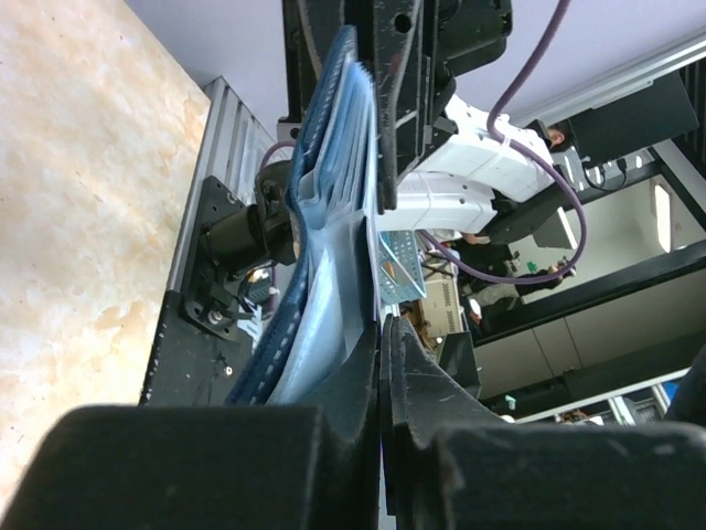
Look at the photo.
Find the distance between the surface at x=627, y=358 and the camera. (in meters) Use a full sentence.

Measured from the camera, the surface at x=627, y=358 is 4.007 m away.

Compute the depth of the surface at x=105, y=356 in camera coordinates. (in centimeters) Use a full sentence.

The camera is separated from the surface at x=105, y=356 by 36.1 cm.

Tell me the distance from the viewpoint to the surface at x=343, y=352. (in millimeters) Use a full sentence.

In camera coordinates, the surface at x=343, y=352 has a depth of 114 mm.

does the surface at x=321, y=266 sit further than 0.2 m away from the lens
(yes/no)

No.

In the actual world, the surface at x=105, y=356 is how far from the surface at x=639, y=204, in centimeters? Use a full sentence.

The straight-line distance between the surface at x=105, y=356 and the surface at x=639, y=204 is 484.4 cm.

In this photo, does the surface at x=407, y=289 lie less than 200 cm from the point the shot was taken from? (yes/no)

Yes.

